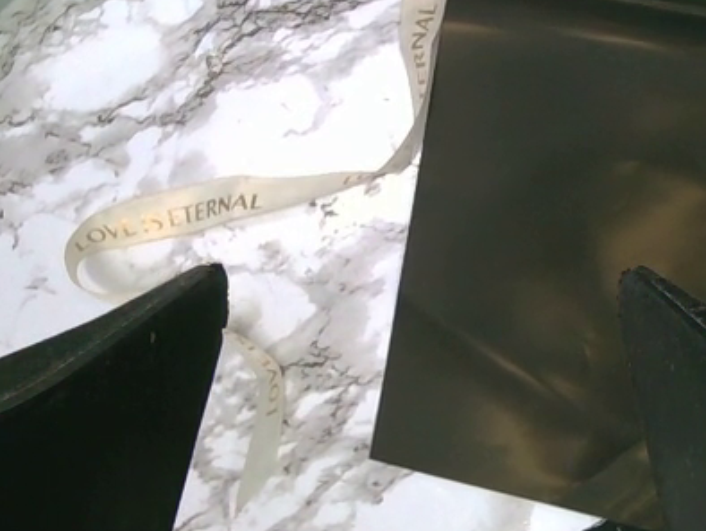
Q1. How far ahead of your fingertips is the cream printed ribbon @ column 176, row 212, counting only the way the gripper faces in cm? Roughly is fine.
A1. About 15 centimeters, forward only.

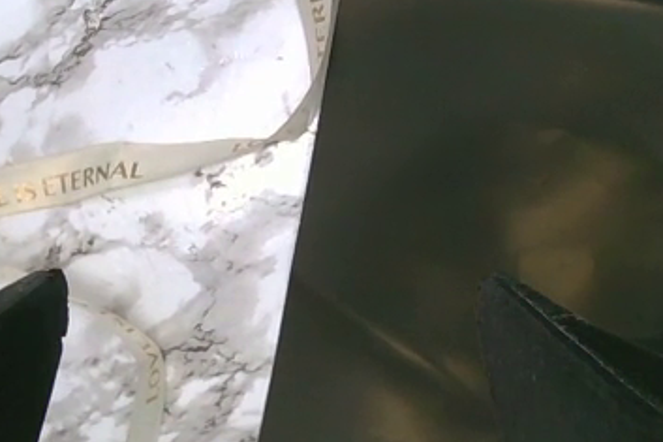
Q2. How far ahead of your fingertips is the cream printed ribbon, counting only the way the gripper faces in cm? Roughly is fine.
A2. About 16 centimeters, forward only.

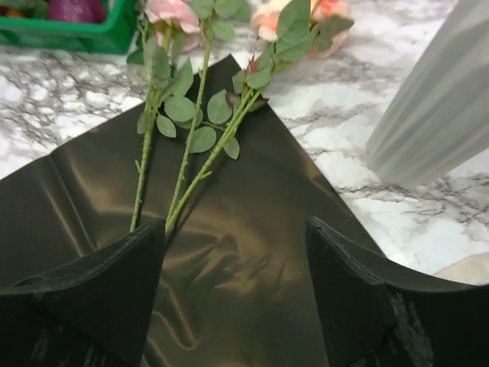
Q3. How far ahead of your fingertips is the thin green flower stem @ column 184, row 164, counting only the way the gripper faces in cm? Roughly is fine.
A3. About 16 centimeters, forward only.

